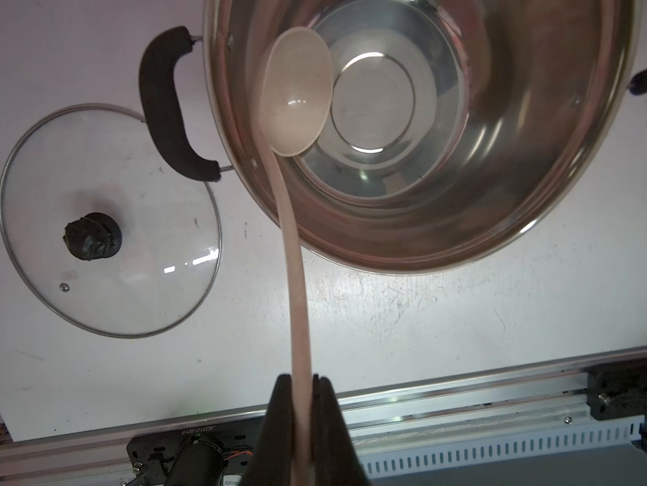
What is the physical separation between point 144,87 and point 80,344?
0.34m

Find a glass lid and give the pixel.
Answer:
[127,169]

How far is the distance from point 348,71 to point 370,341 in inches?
11.41

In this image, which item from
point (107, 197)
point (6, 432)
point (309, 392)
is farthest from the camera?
point (6, 432)

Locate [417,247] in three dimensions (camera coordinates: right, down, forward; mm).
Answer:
(76, 3, 230)

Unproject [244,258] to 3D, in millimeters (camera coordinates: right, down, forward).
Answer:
(-93, 17, 313)

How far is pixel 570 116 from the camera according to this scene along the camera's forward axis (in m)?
0.21

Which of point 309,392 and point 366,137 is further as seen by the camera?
point 366,137

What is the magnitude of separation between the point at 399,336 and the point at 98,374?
1.285ft

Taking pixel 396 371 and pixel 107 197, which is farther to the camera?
pixel 396 371

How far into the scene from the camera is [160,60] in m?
0.16

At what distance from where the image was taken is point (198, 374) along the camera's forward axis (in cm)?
34.7

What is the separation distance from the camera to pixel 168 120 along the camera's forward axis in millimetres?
162

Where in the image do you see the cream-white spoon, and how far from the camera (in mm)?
(297,90), 212 mm

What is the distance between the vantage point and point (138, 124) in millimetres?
273

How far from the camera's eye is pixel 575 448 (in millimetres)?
391

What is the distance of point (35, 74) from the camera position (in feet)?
0.84

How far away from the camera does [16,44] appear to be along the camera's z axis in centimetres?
25.0

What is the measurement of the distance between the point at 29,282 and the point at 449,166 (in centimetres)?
50.2
